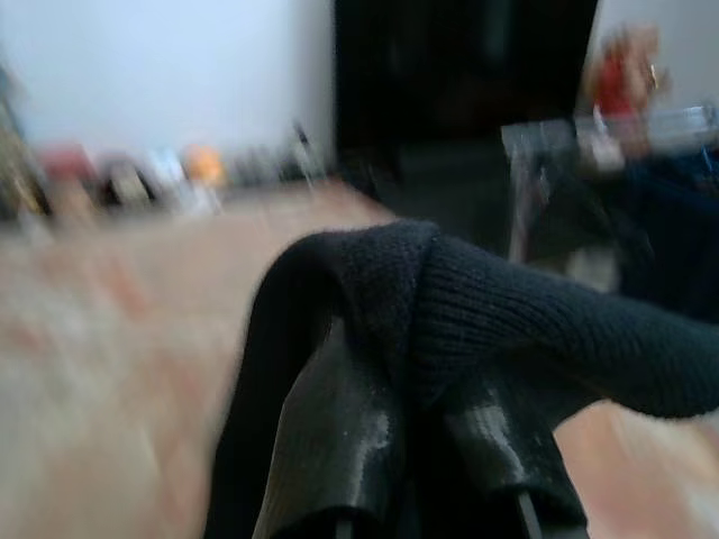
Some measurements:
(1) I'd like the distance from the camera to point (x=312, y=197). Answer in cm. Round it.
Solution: 81
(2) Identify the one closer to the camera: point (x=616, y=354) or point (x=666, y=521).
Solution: point (x=616, y=354)
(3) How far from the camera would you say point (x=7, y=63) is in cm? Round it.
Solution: 97
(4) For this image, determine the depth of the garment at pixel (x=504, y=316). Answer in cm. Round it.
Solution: 6
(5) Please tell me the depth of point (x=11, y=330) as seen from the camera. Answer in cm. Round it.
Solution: 41
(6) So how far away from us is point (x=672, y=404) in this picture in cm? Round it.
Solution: 7
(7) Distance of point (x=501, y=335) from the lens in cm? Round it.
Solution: 6
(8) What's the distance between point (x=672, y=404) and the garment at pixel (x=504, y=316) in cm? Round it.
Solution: 3
